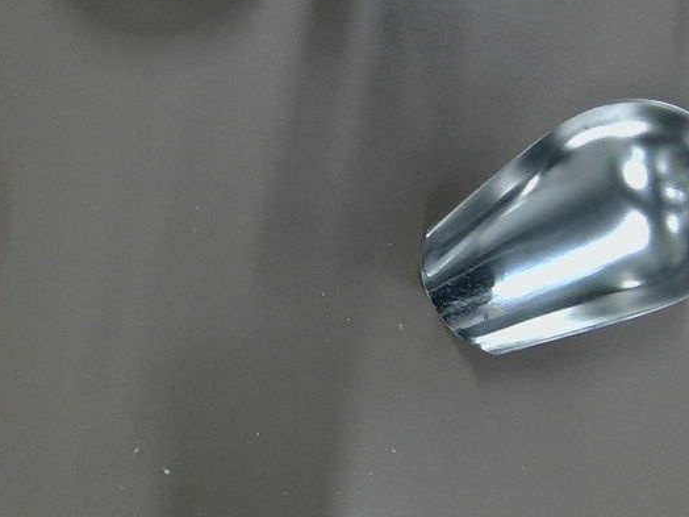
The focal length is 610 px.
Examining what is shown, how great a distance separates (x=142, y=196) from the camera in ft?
1.078

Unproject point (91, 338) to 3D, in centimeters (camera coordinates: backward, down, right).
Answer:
(-32.4, 4.3, -13.5)

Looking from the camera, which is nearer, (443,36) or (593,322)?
(593,322)

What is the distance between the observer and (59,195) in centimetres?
33.1

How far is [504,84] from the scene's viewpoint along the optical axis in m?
0.325

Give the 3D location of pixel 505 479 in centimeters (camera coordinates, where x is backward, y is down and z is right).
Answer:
(-31.0, 11.1, 8.1)

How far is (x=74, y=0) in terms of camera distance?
0.339 m

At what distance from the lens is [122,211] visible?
32.8cm

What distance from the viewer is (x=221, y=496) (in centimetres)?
31.5

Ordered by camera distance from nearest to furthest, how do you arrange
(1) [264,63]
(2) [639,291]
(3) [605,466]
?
(2) [639,291], (3) [605,466], (1) [264,63]

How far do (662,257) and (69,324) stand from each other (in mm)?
301

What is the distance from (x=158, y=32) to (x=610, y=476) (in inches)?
13.20

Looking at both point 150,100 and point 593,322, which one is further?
point 150,100

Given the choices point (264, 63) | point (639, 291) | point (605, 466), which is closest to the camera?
point (639, 291)

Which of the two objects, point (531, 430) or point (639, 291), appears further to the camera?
point (531, 430)

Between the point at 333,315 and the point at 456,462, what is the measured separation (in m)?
0.097

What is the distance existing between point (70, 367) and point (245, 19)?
8.35 inches

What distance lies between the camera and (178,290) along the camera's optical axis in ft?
1.063

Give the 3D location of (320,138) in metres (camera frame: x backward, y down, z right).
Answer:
(-0.327, -0.065, -0.013)

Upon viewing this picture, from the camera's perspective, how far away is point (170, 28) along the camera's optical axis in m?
0.335

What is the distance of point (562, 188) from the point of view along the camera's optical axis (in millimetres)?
295

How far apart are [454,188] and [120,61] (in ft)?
0.650

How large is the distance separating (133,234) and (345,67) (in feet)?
0.481
